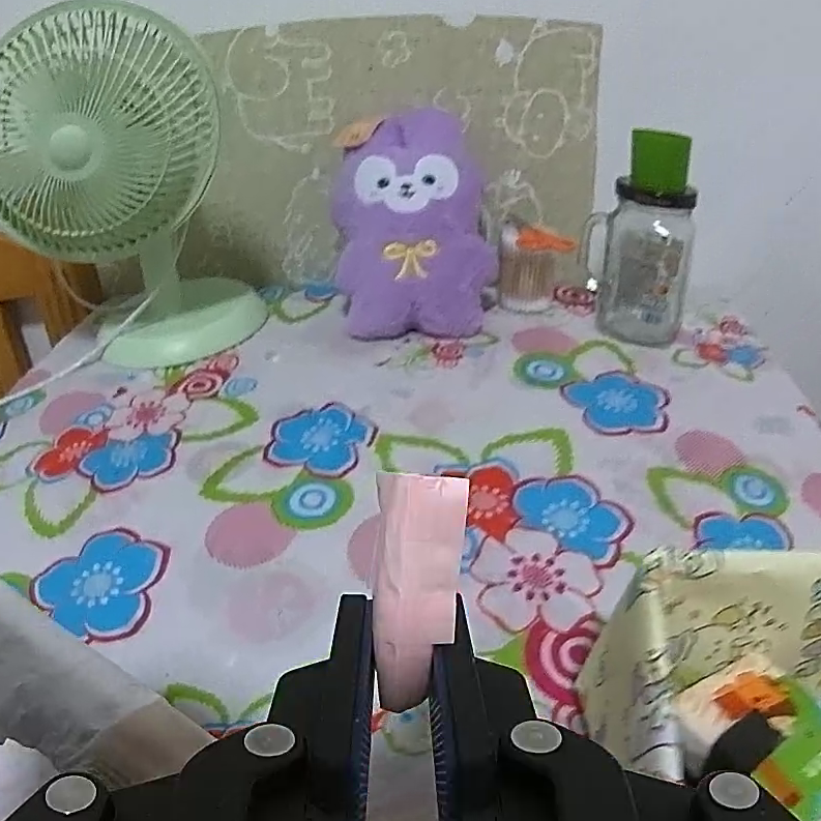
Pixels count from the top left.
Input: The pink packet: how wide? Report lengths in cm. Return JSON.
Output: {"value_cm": 1.4}
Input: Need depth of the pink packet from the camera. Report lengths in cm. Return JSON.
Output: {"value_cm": 9.9}
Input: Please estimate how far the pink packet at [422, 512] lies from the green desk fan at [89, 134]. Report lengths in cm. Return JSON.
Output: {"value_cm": 42.7}
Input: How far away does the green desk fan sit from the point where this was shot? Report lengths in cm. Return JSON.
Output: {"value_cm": 37.5}
